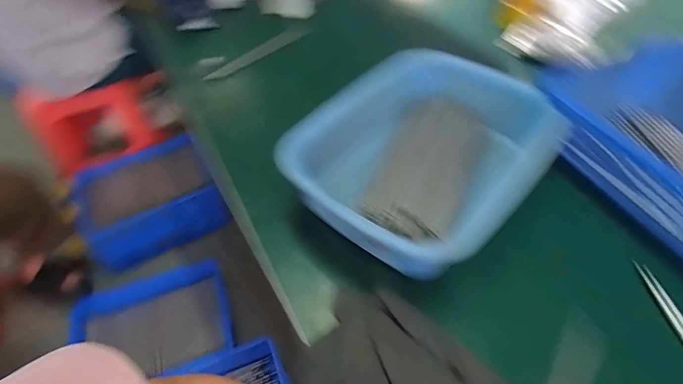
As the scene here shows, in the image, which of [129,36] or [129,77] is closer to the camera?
[129,36]

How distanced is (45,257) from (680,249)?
132.5cm

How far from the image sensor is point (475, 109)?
0.558 metres

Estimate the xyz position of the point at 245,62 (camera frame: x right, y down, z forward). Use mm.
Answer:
(-182, -245, 744)

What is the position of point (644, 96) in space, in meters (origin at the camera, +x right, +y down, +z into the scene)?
(0.491, -0.155, 0.639)

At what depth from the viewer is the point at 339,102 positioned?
1.712ft

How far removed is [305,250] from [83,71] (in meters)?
0.932

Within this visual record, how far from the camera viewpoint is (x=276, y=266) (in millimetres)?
523

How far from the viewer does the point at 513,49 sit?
0.754 metres

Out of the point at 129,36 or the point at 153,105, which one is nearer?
the point at 129,36

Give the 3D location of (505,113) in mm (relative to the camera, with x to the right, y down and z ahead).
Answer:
(226, -109, 542)

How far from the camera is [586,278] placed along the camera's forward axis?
1.639ft

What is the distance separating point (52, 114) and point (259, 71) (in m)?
0.710

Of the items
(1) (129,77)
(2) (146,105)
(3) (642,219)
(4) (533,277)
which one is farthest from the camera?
(2) (146,105)

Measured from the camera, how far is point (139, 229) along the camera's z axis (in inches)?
44.96

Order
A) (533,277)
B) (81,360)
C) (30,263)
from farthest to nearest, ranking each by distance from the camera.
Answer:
(30,263) → (533,277) → (81,360)

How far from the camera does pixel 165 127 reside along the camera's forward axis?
4.565ft

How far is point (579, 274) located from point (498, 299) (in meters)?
0.105

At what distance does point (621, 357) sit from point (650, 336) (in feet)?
0.125

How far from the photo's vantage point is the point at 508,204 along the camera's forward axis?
16.51 inches

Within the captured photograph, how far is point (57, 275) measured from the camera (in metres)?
1.055

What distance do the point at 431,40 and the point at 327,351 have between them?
0.742 m

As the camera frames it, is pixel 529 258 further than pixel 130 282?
No
